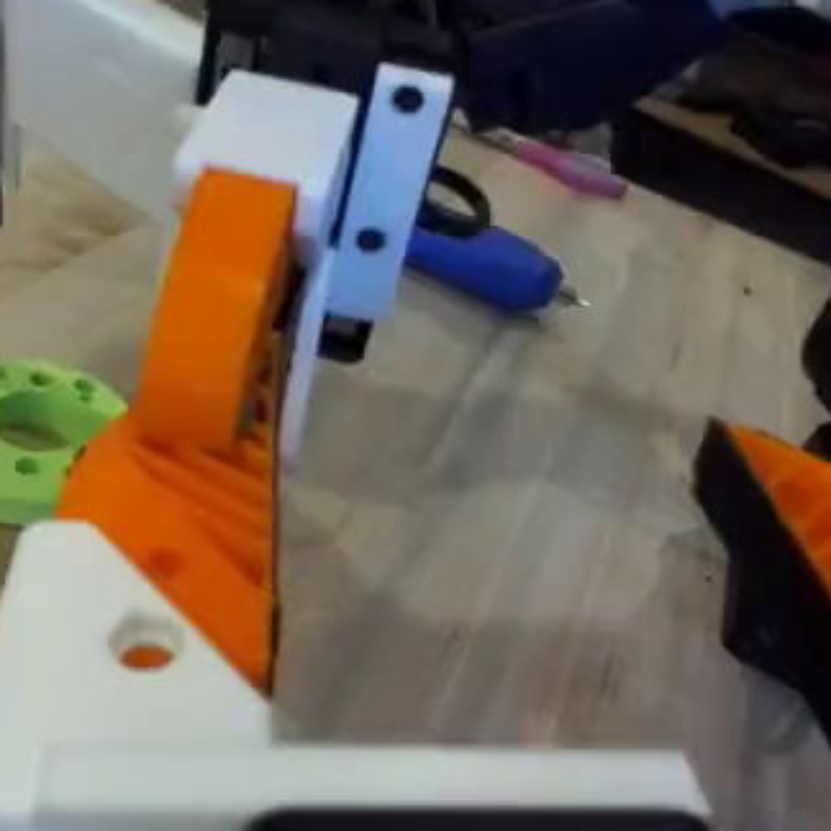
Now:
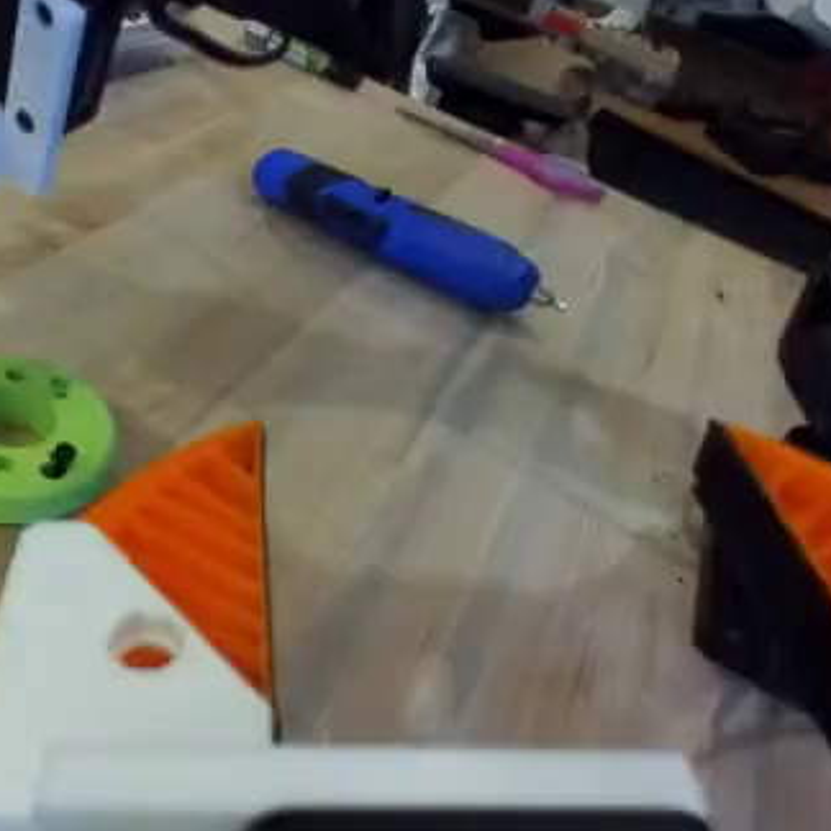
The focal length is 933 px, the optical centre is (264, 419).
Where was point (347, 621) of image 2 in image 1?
[371, 622]
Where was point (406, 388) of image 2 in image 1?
[429, 388]
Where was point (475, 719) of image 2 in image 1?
[497, 720]
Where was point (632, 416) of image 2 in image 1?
[657, 414]
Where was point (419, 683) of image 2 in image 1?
[443, 686]
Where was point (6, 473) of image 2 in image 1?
[32, 476]
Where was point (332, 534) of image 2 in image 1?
[355, 535]
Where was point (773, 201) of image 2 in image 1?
[799, 194]
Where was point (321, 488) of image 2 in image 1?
[345, 489]
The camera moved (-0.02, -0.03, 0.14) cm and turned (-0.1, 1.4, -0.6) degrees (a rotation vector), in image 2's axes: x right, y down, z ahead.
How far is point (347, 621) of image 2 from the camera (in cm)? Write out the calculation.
Same point in image 1: (371, 622)
Lens distortion: small
Corrected for the turn = (371, 622) rotated by (0.1, -1.4, 0.6) degrees = (346, 621)
Parallax in x = 346 - 347 = -1 px, too small to triangulate
Depth: about 37.5 cm
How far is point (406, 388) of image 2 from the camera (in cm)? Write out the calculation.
Same point in image 1: (429, 388)
Lens distortion: small
Corrected for the turn = (429, 388) rotated by (0.1, -1.4, 0.6) degrees = (406, 388)
Parallax in x = 406 - 406 = 0 px, too small to triangulate
Depth: about 52.4 cm
